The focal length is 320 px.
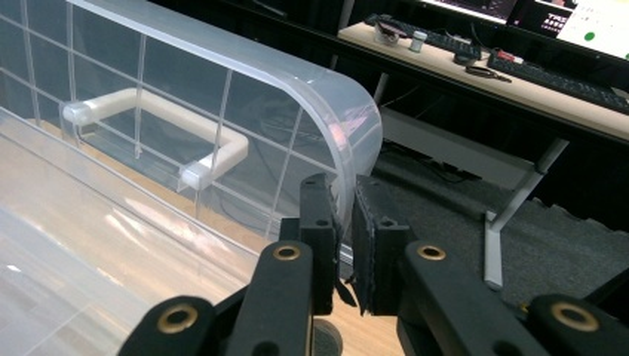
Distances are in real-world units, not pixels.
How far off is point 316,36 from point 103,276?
2.852 feet

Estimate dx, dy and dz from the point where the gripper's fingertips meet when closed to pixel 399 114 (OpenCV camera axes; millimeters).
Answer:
(402, -309, 1431)

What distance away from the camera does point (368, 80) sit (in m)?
1.891

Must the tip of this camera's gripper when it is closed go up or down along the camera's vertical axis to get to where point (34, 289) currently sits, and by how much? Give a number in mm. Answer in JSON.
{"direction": "down", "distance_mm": 74}

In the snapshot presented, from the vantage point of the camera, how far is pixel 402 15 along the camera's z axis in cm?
139.2

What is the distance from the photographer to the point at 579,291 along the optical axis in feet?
4.596

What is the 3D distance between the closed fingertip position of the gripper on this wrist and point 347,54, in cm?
89.0

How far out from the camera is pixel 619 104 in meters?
1.007

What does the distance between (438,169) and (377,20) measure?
3.527 ft

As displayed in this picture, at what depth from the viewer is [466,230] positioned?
1.564 m

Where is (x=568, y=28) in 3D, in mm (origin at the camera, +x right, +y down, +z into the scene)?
(903, -529, 1134)

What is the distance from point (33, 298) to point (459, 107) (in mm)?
1722

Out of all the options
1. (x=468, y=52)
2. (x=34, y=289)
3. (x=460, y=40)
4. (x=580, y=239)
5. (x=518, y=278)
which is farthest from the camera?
(x=580, y=239)

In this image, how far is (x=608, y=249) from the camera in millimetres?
1667

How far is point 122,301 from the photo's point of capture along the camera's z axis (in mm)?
231

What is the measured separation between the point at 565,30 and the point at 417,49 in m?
0.594

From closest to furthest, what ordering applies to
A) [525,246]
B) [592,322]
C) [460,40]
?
[592,322]
[460,40]
[525,246]

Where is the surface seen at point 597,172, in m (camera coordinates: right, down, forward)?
(1.445, -0.027, 1.632)

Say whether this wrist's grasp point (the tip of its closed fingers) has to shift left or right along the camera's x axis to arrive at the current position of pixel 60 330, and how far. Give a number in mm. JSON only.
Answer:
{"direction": "left", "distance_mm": 179}

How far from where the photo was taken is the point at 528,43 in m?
1.255

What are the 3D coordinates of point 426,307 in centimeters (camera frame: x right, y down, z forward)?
(2.1, 2.4, 6.0)

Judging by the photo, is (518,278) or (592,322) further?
(518,278)

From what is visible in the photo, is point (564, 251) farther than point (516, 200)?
Yes

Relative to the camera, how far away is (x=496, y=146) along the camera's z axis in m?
1.465

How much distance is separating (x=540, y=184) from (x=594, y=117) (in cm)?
104.4

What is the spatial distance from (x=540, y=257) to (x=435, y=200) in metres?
0.538
